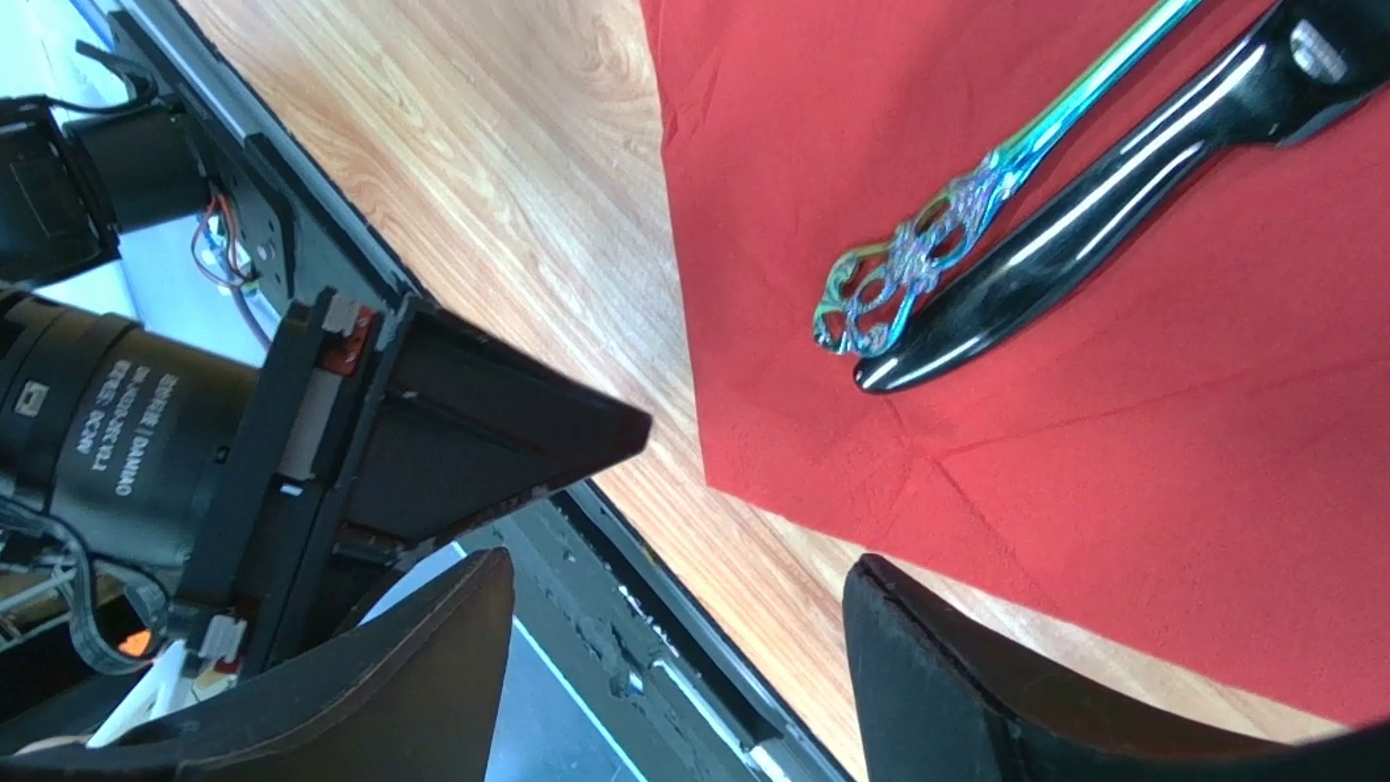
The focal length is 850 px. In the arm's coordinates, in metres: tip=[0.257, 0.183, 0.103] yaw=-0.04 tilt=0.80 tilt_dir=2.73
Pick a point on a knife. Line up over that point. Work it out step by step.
Knife: at (1326, 50)
Where the gripper would land: (933, 386)
Error right in the picture ~ 0.053 m
Error up in the picture ~ 0.078 m
Picture right, in the arm's axes = (cos(yaw), sin(yaw)) = (cos(-0.04), sin(-0.04)) = (0.999, -0.040)
Picture up, in the arm's axes = (-sin(yaw), cos(yaw)) = (0.040, 0.999)
Move = error right * picture right + error up * picture up = 0.053 * (0.999, -0.040) + 0.078 * (0.040, 0.999) = (0.056, 0.076) m
New position = tip + move = (0.257, 0.183) + (0.056, 0.076) = (0.313, 0.259) m
Length of the move = sqrt(0.056**2 + 0.076**2) = 0.094 m
Lined up already (within 0.02 m)? 0.094 >= 0.02, so no
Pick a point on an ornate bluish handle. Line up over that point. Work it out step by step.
Ornate bluish handle: at (882, 277)
Where the gripper would land: (933, 386)
Error right in the picture ~ -0.017 m
Error up in the picture ~ 0.022 m
Picture right, in the arm's axes = (cos(yaw), sin(yaw)) = (cos(-0.04), sin(-0.04)) = (0.999, -0.040)
Picture up, in the arm's axes = (-sin(yaw), cos(yaw)) = (0.040, 0.999)
Move = error right * picture right + error up * picture up = -0.017 * (0.999, -0.040) + 0.022 * (0.040, 0.999) = (-0.016, 0.023) m
New position = tip + move = (0.257, 0.183) + (-0.016, 0.023) = (0.241, 0.206) m
Length of the move = sqrt((-0.016)**2 + 0.023**2) = 0.028 m
Lined up already (within 0.02 m)? 0.028 >= 0.02, so no
